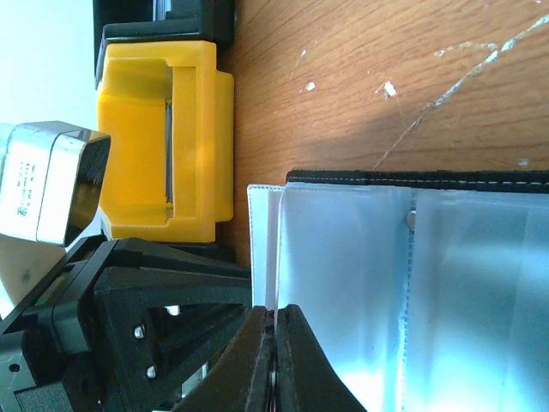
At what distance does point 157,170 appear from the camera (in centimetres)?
34.3

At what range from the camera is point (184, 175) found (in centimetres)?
20.4

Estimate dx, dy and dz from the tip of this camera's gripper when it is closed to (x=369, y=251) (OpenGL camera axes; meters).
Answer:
(0.030, 0.017, -0.016)

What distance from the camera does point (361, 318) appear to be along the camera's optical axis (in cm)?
11.5

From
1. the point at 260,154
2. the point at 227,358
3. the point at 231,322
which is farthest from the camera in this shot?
the point at 260,154

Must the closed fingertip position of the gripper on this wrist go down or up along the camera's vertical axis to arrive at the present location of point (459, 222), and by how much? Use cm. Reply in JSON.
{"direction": "up", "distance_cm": 2.8}

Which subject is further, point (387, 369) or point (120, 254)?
point (120, 254)

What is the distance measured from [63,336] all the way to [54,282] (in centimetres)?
3.1

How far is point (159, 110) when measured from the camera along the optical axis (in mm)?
331

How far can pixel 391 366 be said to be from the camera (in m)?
0.11

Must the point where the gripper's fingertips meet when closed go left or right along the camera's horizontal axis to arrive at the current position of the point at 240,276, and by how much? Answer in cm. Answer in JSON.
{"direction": "left", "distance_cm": 1.9}

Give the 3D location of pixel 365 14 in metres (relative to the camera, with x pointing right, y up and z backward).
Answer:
(0.035, 0.073, -0.128)

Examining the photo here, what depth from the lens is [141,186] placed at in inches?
13.26

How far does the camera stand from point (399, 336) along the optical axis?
107 mm

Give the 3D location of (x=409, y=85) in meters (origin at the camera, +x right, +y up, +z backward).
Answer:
(0.046, 0.040, -0.113)

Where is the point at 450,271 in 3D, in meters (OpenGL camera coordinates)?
(0.049, -0.019, -0.093)

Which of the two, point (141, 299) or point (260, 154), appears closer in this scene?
point (141, 299)

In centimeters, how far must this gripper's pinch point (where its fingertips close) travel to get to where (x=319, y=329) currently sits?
2.9

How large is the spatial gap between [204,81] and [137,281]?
120mm

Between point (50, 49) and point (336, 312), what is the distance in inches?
27.46

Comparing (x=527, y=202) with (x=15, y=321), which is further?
(x=15, y=321)

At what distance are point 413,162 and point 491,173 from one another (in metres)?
0.03

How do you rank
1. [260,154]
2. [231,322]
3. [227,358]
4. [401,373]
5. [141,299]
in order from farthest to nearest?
1. [260,154]
2. [231,322]
3. [141,299]
4. [401,373]
5. [227,358]

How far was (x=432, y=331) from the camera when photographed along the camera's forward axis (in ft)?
0.32

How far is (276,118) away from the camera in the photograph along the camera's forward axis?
0.617 feet

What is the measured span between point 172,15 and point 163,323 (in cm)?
17.4

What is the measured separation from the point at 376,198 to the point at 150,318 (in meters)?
0.11
